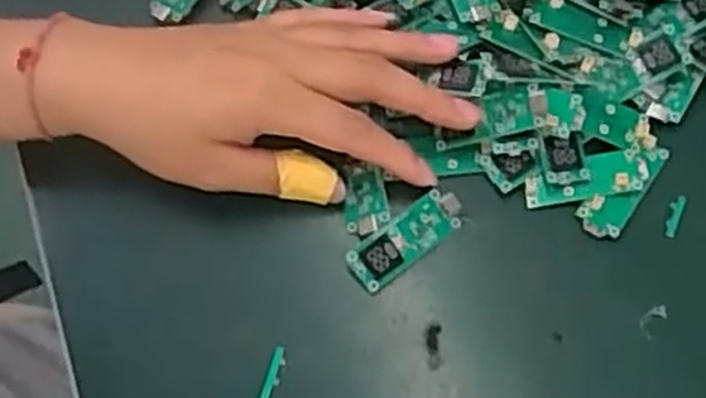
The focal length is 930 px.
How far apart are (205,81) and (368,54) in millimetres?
69

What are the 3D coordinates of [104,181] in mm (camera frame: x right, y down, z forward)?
(-106, -8, 400)

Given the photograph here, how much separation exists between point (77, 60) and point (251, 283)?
112mm

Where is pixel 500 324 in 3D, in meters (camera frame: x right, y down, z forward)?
(0.059, 0.050, 0.373)

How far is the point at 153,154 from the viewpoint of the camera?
0.373m

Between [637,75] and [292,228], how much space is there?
162 millimetres

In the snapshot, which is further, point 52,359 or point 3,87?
point 52,359

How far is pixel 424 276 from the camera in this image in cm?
37.9

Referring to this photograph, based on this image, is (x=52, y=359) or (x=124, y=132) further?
(x=52, y=359)

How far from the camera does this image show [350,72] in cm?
37.3

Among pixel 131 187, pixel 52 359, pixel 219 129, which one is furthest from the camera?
pixel 52 359

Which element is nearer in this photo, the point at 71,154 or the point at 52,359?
the point at 71,154

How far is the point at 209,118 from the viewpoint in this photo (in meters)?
0.359

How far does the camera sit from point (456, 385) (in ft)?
1.202

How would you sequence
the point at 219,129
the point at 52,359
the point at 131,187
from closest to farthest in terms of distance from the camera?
the point at 219,129 < the point at 131,187 < the point at 52,359

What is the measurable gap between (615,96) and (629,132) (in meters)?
0.017

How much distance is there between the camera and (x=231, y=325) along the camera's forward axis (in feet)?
1.233

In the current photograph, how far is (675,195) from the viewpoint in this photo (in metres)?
0.387

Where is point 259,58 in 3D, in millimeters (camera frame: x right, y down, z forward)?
(-37, -56, 369)

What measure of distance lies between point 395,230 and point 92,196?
0.130 metres

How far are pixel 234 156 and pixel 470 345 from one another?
0.121 meters

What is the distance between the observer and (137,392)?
14.58 inches

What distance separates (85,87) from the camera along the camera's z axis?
1.194 ft
